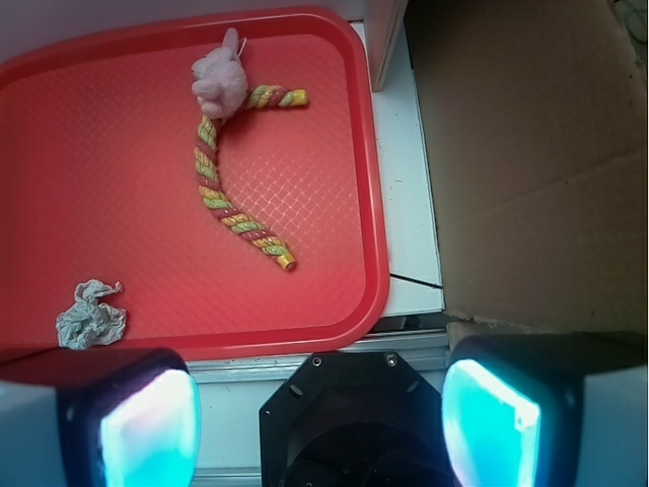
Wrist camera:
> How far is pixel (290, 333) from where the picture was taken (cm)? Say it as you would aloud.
twenty-nine centimetres
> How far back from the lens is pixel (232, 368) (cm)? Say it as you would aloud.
thirty centimetres
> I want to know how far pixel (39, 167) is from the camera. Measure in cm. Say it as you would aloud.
thirty-one centimetres
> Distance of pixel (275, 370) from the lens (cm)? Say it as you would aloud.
twenty-nine centimetres
